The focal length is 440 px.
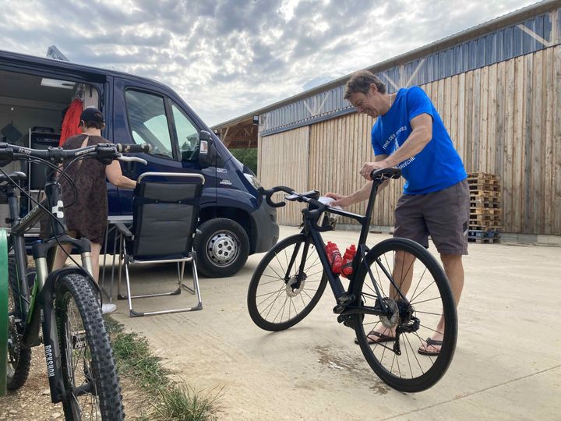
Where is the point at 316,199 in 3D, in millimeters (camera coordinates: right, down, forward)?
(235, -68, 2840)

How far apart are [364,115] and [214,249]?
34.1ft

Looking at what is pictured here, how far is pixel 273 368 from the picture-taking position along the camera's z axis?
250cm

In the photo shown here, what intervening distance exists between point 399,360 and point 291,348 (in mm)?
679

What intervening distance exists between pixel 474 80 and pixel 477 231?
3.96m

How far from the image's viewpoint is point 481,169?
11.1m

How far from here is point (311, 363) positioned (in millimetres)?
2574

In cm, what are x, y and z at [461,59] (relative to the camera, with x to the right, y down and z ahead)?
(483, -402, 1169)

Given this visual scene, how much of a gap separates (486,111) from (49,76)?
33.2 feet

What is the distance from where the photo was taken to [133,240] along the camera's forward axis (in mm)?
3820

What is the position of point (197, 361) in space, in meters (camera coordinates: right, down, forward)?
(-0.49, 0.89, 2.58)

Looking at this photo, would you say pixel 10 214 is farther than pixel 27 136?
No

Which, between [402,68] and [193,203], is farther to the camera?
[402,68]

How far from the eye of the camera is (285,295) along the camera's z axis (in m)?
3.16

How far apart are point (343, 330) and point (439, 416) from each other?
127 cm

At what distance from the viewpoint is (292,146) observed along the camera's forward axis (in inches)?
730

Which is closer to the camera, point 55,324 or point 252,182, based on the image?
point 55,324

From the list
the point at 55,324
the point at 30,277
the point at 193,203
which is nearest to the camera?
the point at 55,324

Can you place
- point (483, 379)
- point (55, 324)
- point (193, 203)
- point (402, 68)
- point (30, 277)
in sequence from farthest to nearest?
point (402, 68), point (193, 203), point (483, 379), point (30, 277), point (55, 324)

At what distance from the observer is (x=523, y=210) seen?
10.2 m

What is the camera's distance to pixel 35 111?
681cm

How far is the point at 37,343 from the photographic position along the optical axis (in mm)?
1922

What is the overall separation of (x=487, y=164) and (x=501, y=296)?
299 inches
